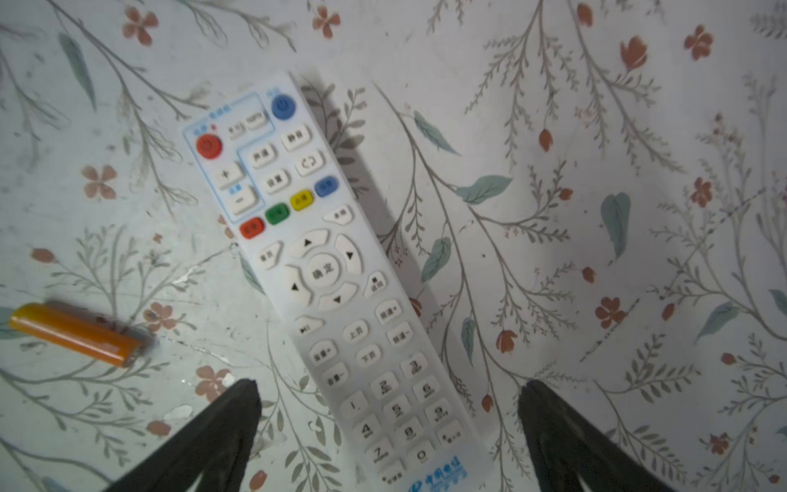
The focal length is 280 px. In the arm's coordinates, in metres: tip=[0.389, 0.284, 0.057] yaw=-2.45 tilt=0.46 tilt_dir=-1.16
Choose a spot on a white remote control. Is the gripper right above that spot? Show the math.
White remote control: pixel (336, 273)
Going straight down, the gripper lands at: (381, 369)
Gap right in the picture ≈ -0.018 m
Gap up in the picture ≈ 0.037 m
Picture right, in the arm's axes = (cos(yaw), sin(yaw)) = (cos(-2.45), sin(-2.45)) = (-0.770, -0.638)
Picture up, in the arm's axes = (-sin(yaw), cos(yaw)) = (0.638, -0.770)
Move = gap right * picture right + gap up * picture up = -0.018 * (-0.770, -0.638) + 0.037 * (0.638, -0.770) = (0.037, -0.017) m
Target = tip + move = (0.389, 0.284) + (0.037, -0.017) = (0.426, 0.267) m
Length of the move = sqrt(0.037^2 + (-0.017)^2) = 0.041 m
Lined up (within 0.02 m)? 0.041 >= 0.02, so no
